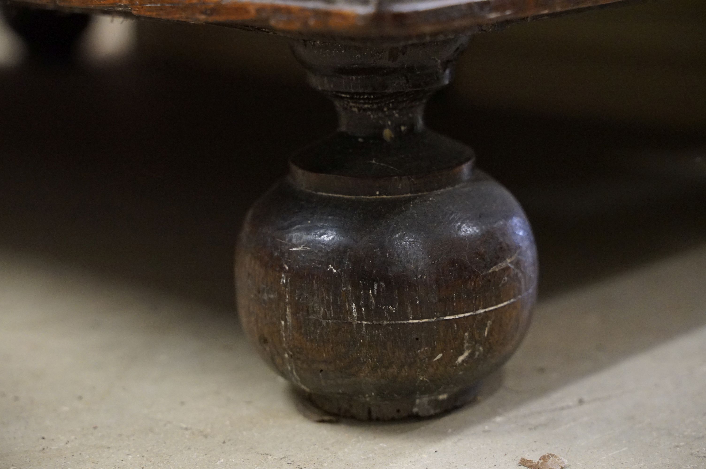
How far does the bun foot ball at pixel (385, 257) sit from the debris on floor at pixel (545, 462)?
around 9.6 centimeters
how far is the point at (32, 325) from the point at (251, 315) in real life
around 16.0 centimeters
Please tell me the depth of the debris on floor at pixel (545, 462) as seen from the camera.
around 45.8 centimeters
